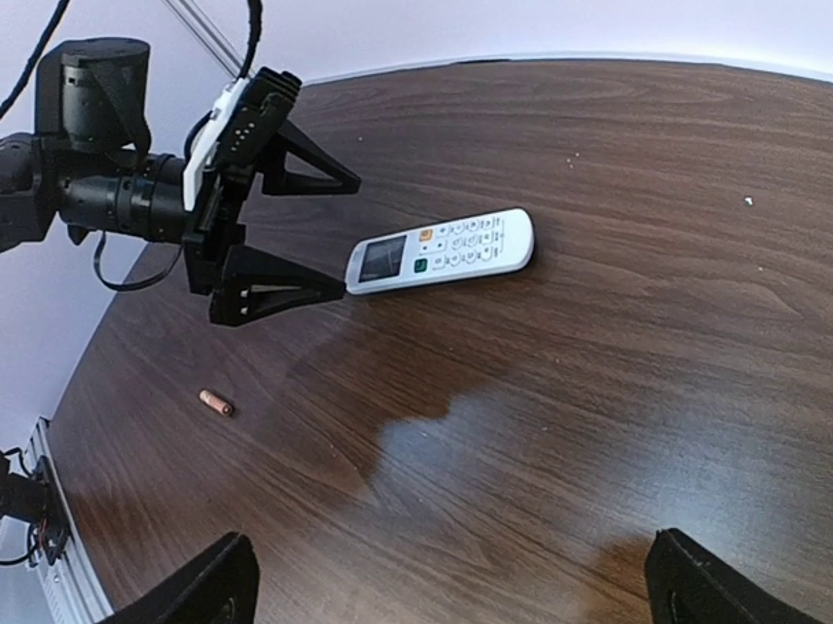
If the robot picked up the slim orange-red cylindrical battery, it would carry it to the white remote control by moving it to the right in the frame.
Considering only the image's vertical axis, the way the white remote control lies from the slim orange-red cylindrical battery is up.
